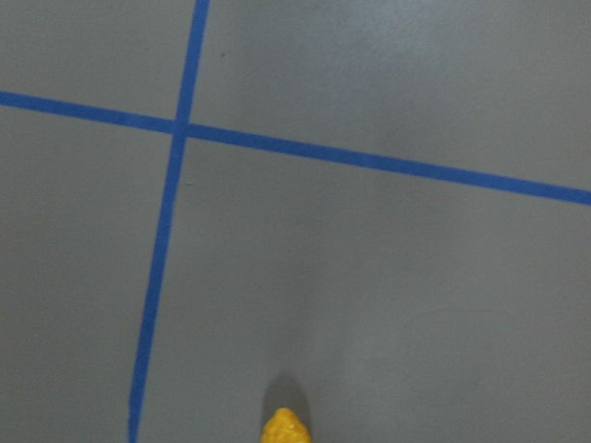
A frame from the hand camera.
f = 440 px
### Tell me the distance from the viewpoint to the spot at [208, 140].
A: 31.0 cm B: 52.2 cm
A: 31.0 cm

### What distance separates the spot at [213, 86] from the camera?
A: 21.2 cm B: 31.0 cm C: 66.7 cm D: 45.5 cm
B: 31.0 cm

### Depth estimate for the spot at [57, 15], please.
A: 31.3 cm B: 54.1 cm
A: 31.3 cm

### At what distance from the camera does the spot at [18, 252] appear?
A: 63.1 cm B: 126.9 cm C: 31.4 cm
C: 31.4 cm

